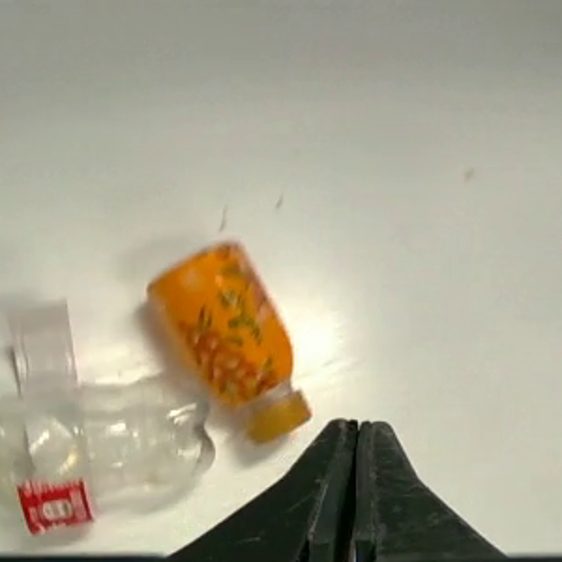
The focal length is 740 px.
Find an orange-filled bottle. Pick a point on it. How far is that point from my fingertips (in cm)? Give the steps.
Where the fingertips would meet: at (356, 433), depth ~ 14.9 cm
Orange-filled bottle: at (212, 306), depth ~ 41.0 cm
Ahead = object depth - fingertip depth = 41.0 - 14.9 = 26.1 cm
Right of the fingertips ~ -9.1 cm
Down from the fingertips ~ -4.3 cm
Straight-line distance = sqrt(ahead**2 + right**2 + down**2) = sqrt(26.1**2 + (-9.1)**2 + (-4.3)**2) = 28.0 cm
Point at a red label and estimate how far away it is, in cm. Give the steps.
Position in the image: (49, 502)
Edge pixels: (23, 510), (87, 495)
Span in the image = sqrt((87 - 23)**2 + (510 - 495)**2) = 66 px
True span ~ 3.1 cm
Distance from the camera = focal length * true span / span in the image = 740 * 3.1 / 66 = 34.8 cm
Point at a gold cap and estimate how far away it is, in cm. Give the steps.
Position in the image: (278, 418)
Edge pixels: (248, 434), (306, 403)
Span in the image = sqrt((306 - 248)**2 + (434 - 403)**2) = 66 px
True span ~ 3.8 cm
Distance from the camera = focal length * true span / span in the image = 740 * 3.8 / 66 = 42.6 cm
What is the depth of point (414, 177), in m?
0.57
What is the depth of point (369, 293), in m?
0.52
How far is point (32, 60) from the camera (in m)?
0.47
